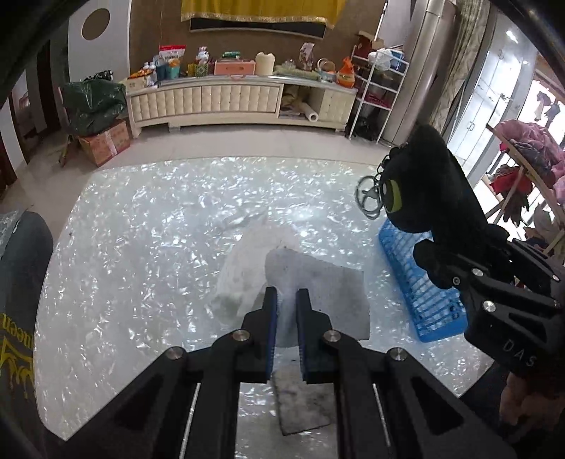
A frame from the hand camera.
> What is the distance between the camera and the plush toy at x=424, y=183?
approx. 3.4 inches
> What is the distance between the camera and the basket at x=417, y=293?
approx. 10.1 inches
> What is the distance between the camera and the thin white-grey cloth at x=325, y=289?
approx. 5.2 inches
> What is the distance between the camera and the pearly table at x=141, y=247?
approx. 11.0 inches
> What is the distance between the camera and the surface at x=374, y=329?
approx. 10.3 inches
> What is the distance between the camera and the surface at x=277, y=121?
approx. 56.3 inches
